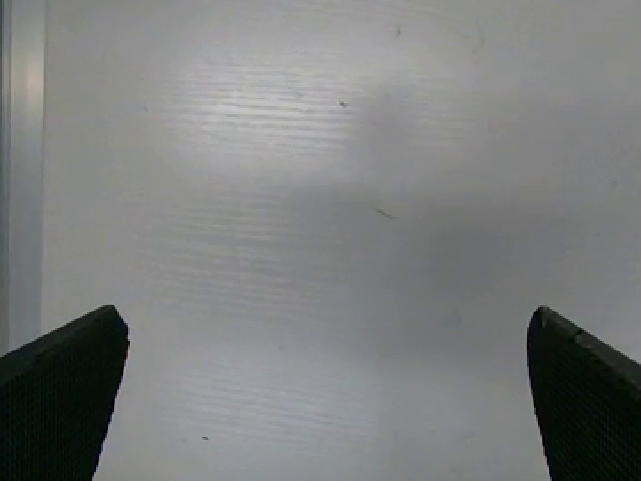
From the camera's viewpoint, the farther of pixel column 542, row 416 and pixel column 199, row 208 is pixel column 199, row 208.
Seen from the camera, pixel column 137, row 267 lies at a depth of 36.4 cm.
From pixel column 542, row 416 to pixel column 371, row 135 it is 23.0 cm.
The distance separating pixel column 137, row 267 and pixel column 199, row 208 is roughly 4.5 cm.
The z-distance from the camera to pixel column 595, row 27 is 32.7 cm.
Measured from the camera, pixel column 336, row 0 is 33.5 cm away.
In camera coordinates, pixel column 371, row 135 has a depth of 34.4 cm.
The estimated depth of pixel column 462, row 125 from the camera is 34.0 cm.
